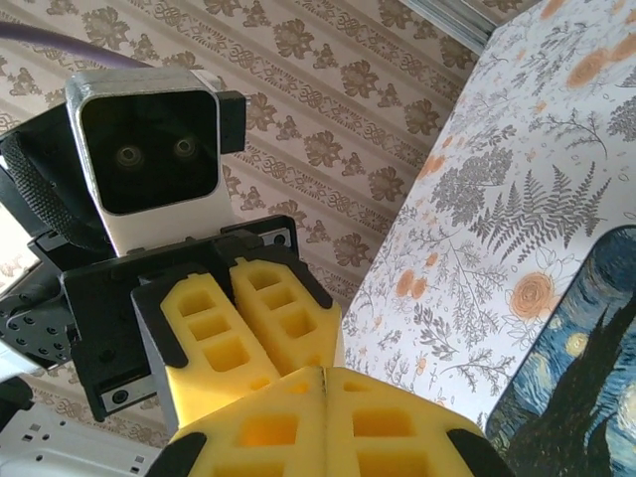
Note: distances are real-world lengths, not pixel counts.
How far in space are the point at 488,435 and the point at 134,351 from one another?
17.3 centimetres

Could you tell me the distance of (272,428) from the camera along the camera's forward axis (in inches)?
2.85

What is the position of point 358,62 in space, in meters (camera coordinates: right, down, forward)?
(0.067, -0.318, 0.697)

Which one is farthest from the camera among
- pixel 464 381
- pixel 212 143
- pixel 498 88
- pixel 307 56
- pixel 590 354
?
pixel 307 56

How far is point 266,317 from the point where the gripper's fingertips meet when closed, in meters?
0.035

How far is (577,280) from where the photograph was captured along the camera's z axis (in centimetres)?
18.8

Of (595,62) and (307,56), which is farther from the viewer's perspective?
(307,56)

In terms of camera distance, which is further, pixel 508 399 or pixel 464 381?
pixel 464 381

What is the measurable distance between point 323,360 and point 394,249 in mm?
508

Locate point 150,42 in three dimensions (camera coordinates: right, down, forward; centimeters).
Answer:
(-28.5, -32.8, 64.3)

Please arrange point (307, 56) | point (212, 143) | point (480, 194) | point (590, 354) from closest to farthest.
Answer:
1. point (212, 143)
2. point (590, 354)
3. point (480, 194)
4. point (307, 56)

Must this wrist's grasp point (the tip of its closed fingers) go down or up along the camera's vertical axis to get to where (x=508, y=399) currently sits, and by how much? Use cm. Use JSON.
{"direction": "down", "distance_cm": 4.6}

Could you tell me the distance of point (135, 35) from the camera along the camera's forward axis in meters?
0.638

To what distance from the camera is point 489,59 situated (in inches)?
23.67

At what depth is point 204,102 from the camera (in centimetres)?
12.5

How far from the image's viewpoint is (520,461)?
0.568 ft

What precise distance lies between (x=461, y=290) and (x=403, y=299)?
113 mm

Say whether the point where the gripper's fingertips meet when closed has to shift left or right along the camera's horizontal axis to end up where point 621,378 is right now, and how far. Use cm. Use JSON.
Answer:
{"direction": "right", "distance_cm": 11.7}

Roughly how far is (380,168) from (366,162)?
0.096ft

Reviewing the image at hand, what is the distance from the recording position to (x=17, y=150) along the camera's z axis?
0.175 meters

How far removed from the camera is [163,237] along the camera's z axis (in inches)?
5.80

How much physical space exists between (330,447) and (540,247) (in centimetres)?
32.4

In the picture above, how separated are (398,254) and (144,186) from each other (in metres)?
0.481

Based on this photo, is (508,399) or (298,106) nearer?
(508,399)

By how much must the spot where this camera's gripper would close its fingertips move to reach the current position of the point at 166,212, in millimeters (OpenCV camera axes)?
(-57, -45, 47)

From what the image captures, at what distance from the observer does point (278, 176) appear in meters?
0.707

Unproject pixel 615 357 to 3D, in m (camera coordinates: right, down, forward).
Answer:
(0.120, 0.049, 0.156)
